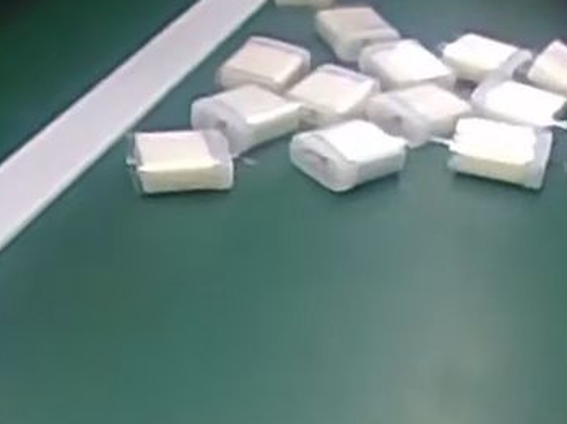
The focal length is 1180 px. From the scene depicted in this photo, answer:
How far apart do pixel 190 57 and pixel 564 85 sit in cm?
22.6

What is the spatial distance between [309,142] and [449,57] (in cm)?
15.5

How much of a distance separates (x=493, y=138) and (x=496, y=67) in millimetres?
94

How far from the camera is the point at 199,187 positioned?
60.8 centimetres

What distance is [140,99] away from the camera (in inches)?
27.61

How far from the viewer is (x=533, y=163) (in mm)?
641

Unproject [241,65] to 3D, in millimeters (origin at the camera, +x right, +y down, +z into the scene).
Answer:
(-26, -89, 718)

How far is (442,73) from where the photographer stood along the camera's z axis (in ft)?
2.382

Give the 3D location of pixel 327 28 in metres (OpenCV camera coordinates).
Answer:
(0.028, -0.120, 0.773)

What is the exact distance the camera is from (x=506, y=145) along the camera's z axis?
650 mm

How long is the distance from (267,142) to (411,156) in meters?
0.078

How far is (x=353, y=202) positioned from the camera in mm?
631

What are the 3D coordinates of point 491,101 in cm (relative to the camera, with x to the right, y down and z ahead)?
(11.9, -6.4, 69.4)

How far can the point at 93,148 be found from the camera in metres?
0.685

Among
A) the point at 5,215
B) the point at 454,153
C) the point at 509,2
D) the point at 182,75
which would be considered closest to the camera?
the point at 5,215

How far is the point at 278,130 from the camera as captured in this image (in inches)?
25.39

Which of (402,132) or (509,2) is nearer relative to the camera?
(402,132)

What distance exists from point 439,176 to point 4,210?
9.20 inches

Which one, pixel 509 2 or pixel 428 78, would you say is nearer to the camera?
pixel 428 78

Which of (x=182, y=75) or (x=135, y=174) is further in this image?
(x=182, y=75)

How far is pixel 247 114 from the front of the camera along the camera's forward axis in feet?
2.135

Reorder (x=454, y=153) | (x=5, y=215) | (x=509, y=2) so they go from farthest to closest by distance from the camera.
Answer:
(x=509, y=2) → (x=454, y=153) → (x=5, y=215)

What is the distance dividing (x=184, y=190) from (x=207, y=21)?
218mm
